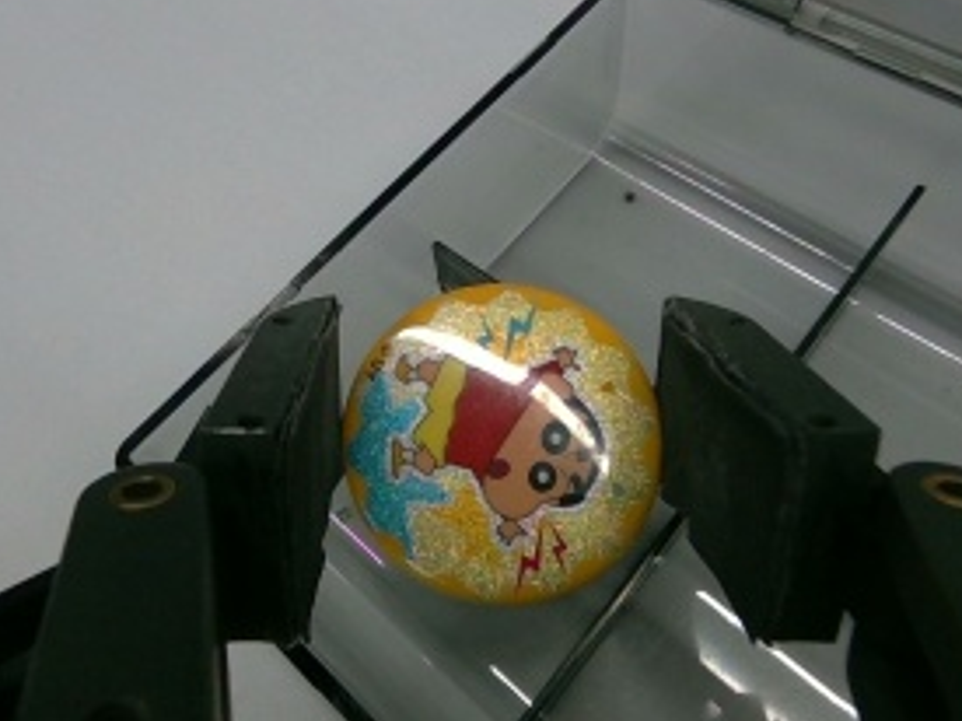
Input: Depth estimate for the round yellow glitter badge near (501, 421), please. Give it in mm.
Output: That's 90 mm.
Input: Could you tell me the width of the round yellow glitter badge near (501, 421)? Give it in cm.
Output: That'd be about 3.8 cm.
